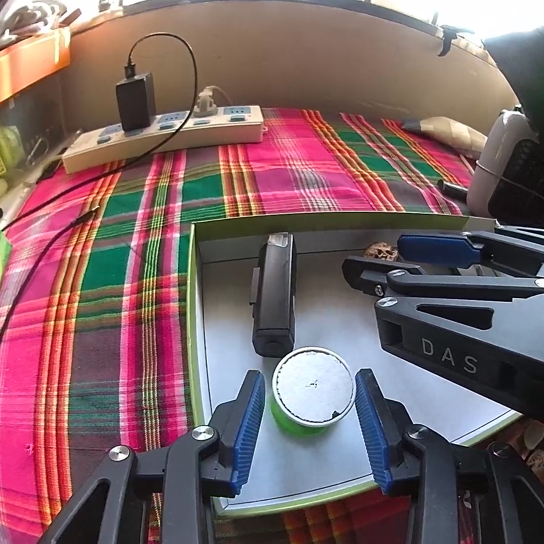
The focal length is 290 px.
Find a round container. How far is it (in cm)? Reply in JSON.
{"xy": [312, 381], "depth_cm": 10.9}
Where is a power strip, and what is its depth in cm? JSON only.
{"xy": [232, 124], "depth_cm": 25.9}
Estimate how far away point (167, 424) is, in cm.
11.8
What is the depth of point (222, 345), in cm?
14.5
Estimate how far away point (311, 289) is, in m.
0.173
